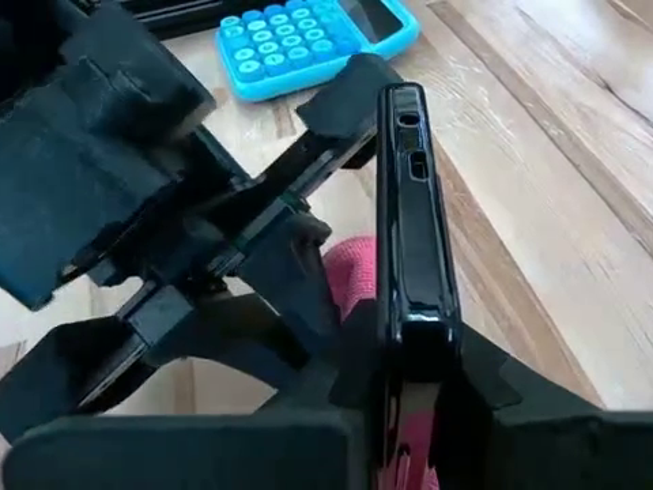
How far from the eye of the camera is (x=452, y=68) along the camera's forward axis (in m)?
0.318

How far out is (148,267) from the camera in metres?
0.153

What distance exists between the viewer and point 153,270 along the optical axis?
0.153 m

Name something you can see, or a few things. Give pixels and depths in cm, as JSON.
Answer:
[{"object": "black phone", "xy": [410, 232], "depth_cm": 7.1}, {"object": "buttons", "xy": [419, 166], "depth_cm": 8.1}]

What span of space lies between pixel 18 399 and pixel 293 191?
0.390ft

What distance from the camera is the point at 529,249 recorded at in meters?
0.223

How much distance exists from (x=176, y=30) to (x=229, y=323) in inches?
13.46

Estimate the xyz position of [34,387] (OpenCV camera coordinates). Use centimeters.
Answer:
(-10.0, 4.9, 15.9)

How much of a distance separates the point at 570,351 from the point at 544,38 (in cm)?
25.2

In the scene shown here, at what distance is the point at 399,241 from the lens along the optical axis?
7.0cm

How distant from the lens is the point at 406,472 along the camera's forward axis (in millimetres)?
75

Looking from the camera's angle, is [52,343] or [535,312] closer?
[52,343]

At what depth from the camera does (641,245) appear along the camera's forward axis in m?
0.214

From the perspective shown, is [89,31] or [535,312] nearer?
[89,31]

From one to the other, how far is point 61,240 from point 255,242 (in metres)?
0.059

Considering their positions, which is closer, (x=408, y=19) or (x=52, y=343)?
(x=52, y=343)

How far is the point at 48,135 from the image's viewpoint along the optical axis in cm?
10.4

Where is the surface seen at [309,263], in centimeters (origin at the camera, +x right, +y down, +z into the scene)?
(-0.6, 0.6, 15.4)
